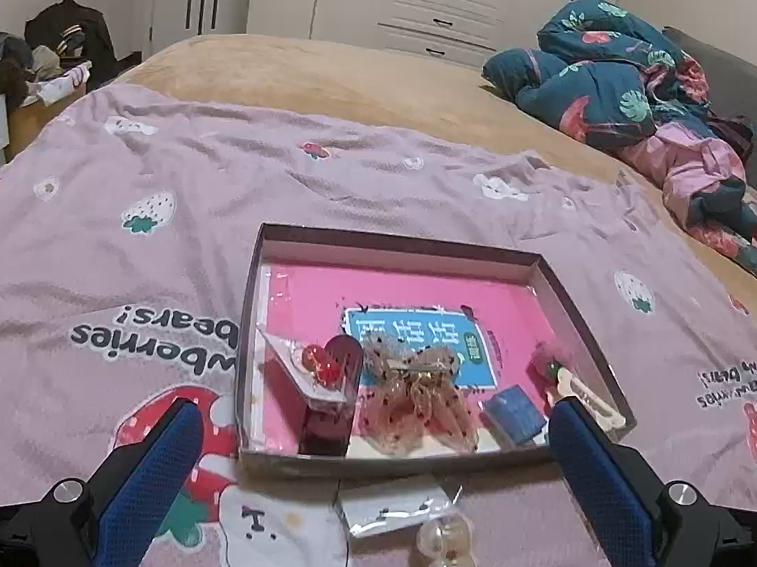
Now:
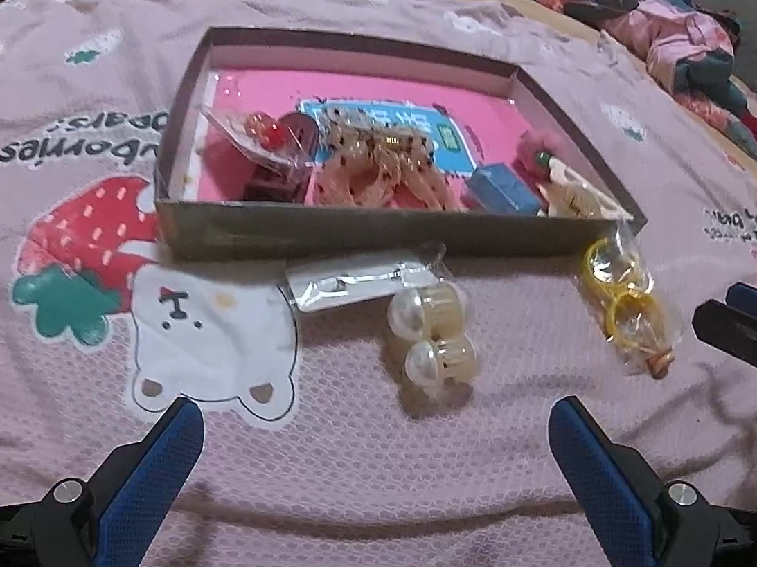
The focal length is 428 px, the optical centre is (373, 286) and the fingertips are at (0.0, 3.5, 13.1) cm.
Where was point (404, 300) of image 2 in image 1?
[429, 532]
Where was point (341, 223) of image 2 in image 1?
[382, 466]
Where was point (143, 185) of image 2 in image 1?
[214, 398]
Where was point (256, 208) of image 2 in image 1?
[317, 460]
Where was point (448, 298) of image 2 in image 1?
[461, 531]
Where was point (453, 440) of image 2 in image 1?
out of view
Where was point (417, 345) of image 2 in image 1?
[436, 561]
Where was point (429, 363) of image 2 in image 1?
out of view
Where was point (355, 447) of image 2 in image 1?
out of view
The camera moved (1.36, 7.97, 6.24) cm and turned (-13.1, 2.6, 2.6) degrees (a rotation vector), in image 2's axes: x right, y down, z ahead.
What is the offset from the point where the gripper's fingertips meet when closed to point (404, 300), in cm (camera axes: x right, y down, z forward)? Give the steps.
Match in image 1: (429, 532)
Lens distortion: too large to triangulate
Estimated depth ≈ 17.4 cm
Right of the camera = (x - centre x) · depth / focal length = (404 - 373) · 17.4 / 428 = 1.3 cm
Down from the camera = (y - centre y) · depth / focal length = (300 - 286) · 17.4 / 428 = 0.6 cm
Offset = (right, down, depth) - fingertips = (1.3, 0.6, 17.4) - (0.0, 3.5, 13.1) = (1.3, -2.9, 4.3) cm
If I closed now, would that point be between the fingertips? no
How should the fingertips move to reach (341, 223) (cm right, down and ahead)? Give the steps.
Match in image 1: (382, 466)
Lens distortion: too large to triangulate
Estimated depth ≈ 19.5 cm
Right of the camera = (x - centre x) · depth / focal length = (341 - 373) · 19.5 / 428 = -1.5 cm
Down from the camera = (y - centre y) · depth / focal length = (223 - 286) · 19.5 / 428 = -2.9 cm
Offset = (right, down, depth) - fingertips = (-1.5, -2.9, 19.5) - (0.0, 3.5, 13.1) = (-1.5, -6.4, 6.4) cm
If I closed now, would that point be between the fingertips? no
